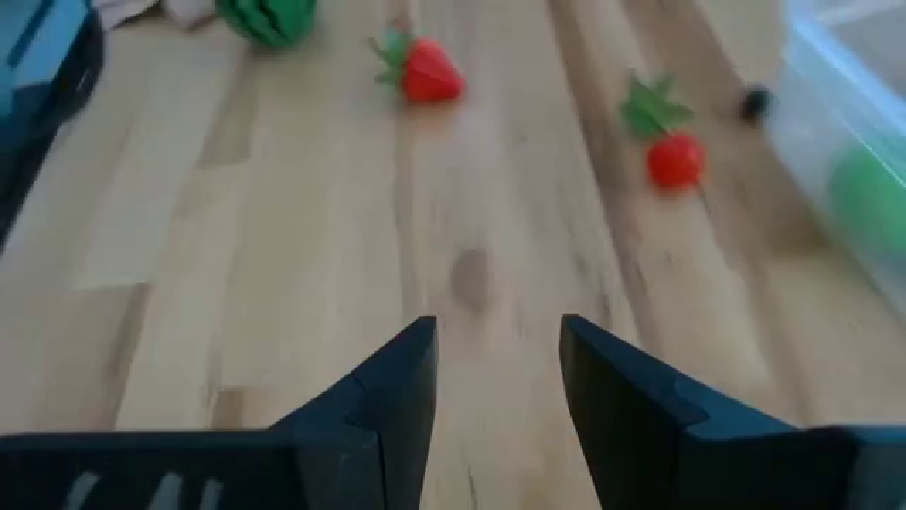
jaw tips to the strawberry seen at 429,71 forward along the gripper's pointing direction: 168 mm
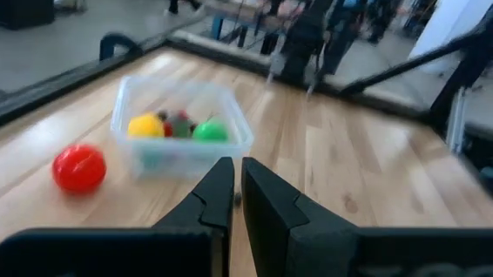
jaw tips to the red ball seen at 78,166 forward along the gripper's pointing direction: 151 mm
